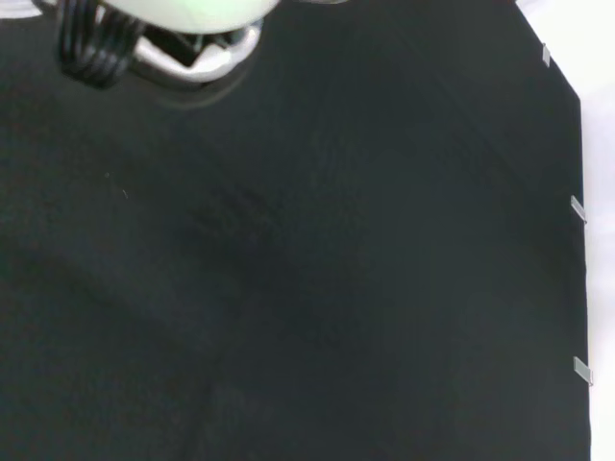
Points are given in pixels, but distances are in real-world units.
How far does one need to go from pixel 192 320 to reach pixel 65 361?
0.076 meters

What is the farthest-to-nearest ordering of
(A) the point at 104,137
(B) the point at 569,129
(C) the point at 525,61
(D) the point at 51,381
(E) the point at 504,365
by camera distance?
1. (B) the point at 569,129
2. (C) the point at 525,61
3. (E) the point at 504,365
4. (A) the point at 104,137
5. (D) the point at 51,381

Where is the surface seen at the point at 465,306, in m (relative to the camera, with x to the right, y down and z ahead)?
(0.148, 0.072, 0.562)

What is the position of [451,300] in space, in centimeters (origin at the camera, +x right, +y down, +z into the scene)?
(13.1, 6.4, 54.8)

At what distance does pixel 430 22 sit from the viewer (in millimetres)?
668

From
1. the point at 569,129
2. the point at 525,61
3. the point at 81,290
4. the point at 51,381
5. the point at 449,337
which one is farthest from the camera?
the point at 569,129

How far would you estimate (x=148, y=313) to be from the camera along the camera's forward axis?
12.78 inches

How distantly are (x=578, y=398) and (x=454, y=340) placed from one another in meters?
0.250

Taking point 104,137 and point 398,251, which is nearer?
point 104,137

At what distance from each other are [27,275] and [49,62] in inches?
4.70

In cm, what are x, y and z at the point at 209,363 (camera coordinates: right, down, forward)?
(-5.9, 7.7, 34.4)

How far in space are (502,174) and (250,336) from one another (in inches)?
17.44

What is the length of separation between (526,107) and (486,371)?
16.30 inches

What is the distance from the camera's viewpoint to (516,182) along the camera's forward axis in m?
0.721

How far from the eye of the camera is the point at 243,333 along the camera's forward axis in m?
0.367

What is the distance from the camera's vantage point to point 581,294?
2.526ft

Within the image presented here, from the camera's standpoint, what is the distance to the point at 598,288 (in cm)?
77.2

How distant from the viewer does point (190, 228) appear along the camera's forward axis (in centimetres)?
36.0

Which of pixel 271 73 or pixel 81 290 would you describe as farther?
pixel 271 73

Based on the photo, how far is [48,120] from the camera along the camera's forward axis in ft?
1.029

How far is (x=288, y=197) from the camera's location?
1.407 ft

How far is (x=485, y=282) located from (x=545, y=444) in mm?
173

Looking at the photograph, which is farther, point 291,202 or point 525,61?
point 525,61
